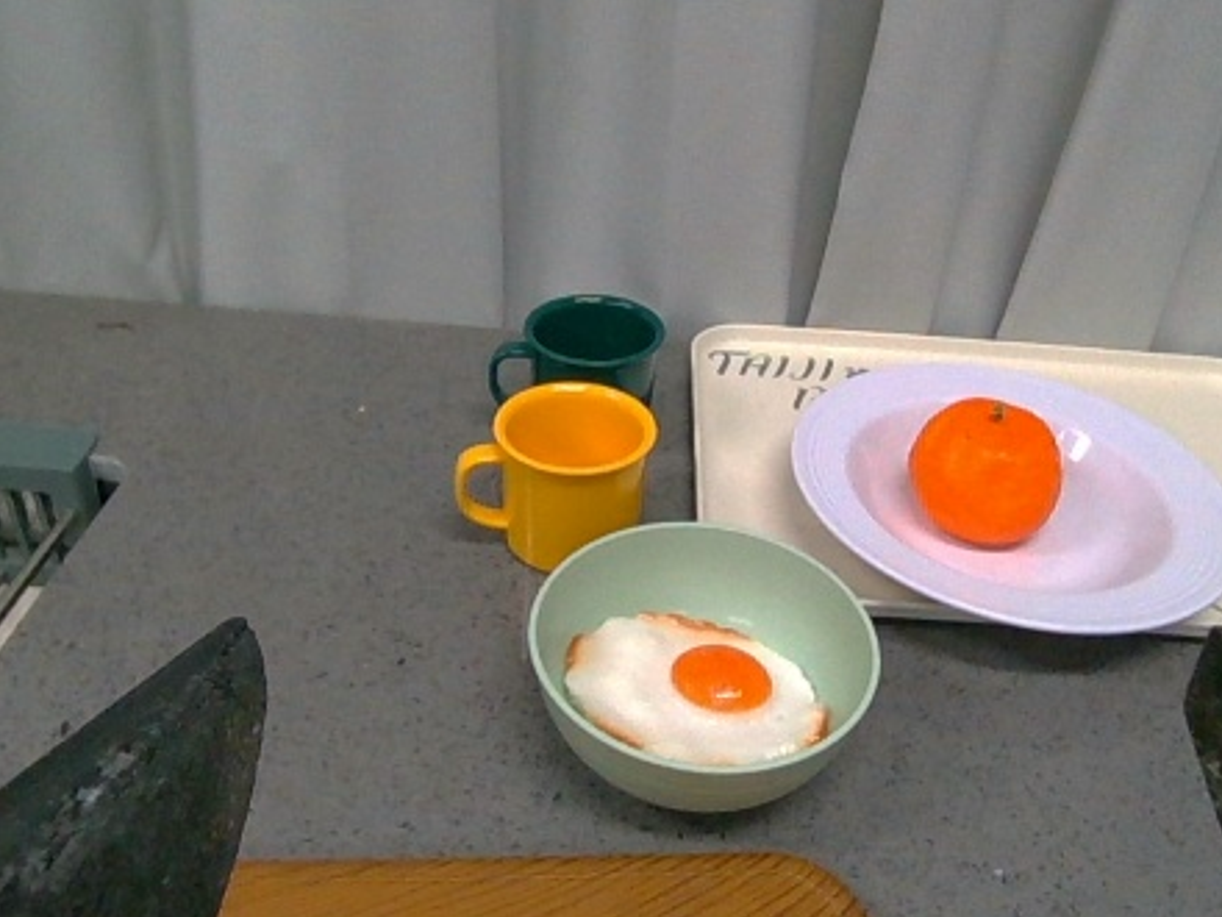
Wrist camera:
Operator: Going by the picture, should the orange near 984,462 be shifted left or right to make it more off-centre?
A: right B: left
Robot: A
Operator: To shove the plate near 1137,551 toward the middle of the image, which side of it do you press on, left or right?
A: left B: right
Robot: B
